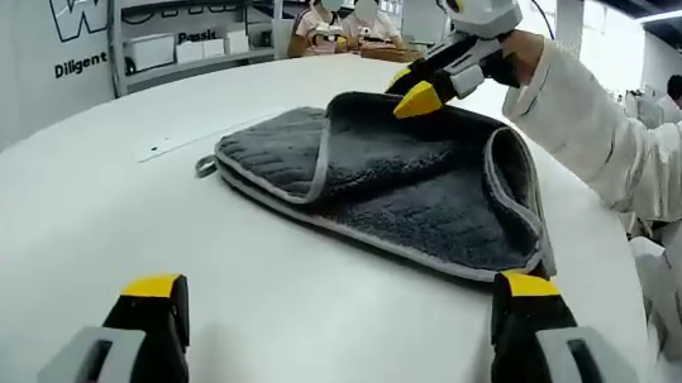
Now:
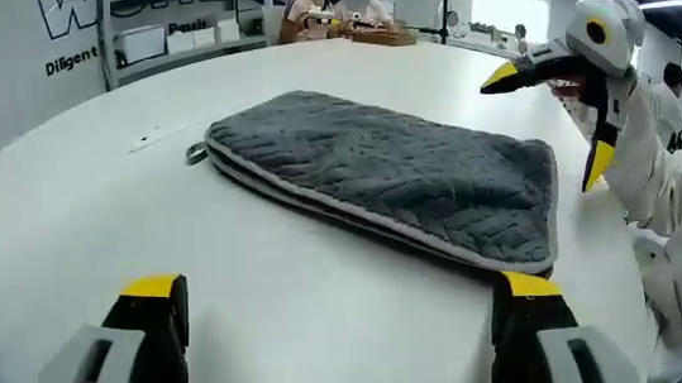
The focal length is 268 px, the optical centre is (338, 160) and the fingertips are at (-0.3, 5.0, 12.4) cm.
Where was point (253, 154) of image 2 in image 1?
[264, 171]
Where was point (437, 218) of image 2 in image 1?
[435, 231]
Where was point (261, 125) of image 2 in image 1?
[270, 141]
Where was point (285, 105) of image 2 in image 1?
[293, 121]
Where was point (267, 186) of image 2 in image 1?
[277, 202]
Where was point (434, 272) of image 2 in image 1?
[434, 282]
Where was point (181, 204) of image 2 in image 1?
[190, 216]
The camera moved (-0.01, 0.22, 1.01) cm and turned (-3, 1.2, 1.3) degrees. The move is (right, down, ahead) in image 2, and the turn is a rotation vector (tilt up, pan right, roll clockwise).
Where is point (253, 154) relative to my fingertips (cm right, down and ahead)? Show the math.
In image 1: (264, 171)
Lens distortion: small
Corrected for the turn = (264, 171) rotated by (3, -1.2, -1.3) degrees = (258, 159)
Parallax in x = 258 - 253 = 5 px, too small to triangulate
Depth by eye ≈ 22.2 cm
Right of the camera ≈ -7.2 cm
Down from the camera ≈ -0.5 cm
Offset = (right, down, depth) - fingertips = (-7.2, -0.5, 22.2) - (-0.3, 5.0, 12.4) = (-6.9, -5.5, 9.8) cm
If I closed now, would that point be between the fingertips? no
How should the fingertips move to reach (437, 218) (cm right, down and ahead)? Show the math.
In image 1: (435, 231)
Lens distortion: small
Corrected for the turn = (435, 231) rotated by (3, -1.2, -1.3) degrees = (429, 214)
Parallax in x = 429 - 437 = -8 px, too small to triangulate
Depth by eye ≈ 15.9 cm
Right of the camera ≈ 6.3 cm
Down from the camera ≈ 3.6 cm
Offset = (right, down, depth) - fingertips = (6.3, 3.6, 15.9) - (-0.3, 5.0, 12.4) = (6.6, -1.4, 3.5) cm
If I closed now, would that point be between the fingertips? no
